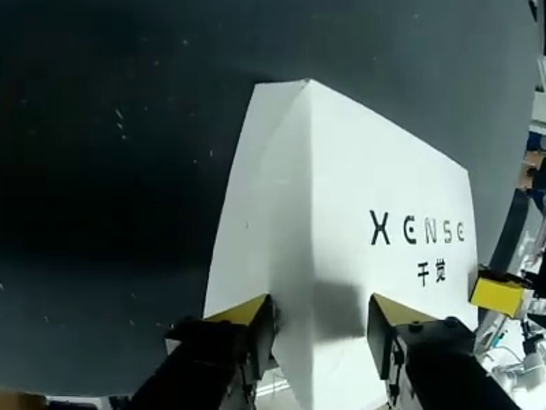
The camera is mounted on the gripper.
Q: Given 5 inches, is pixel (238,343) nearer the camera than that?
A: yes
Q: distance from camera to pixel (515,152)? Report lengths in inches. Answer in a sentence.
A: It's about 16.6 inches away.
Q: depth of pixel (172,181)
Report lengths in inches. Answer in a sentence.
A: The camera is 5.1 inches from pixel (172,181).
Q: Depth reading at pixel (350,19)? Report lengths in inches. Answer in a sentence.
A: I'd say 5.8 inches.
Q: How far away does pixel (187,298) sit from the point where this was shot? Report lengths in inches. Tell me briefly.
A: About 6.1 inches.
Q: How far into the scene is pixel (266,269), counting from the camera? Report lengths in inches. Answer in a sentence.
A: I'd say 4.7 inches.
Q: Give me the direct distance from pixel (515,152) to pixel (350,19). Report lengths in inches. Tell me briefly.
A: Roughly 20.3 inches.
Q: Between pixel (337,276) and pixel (187,298), how far is it? Report lengths in inches. Tell me briefly.
A: ~3.6 inches
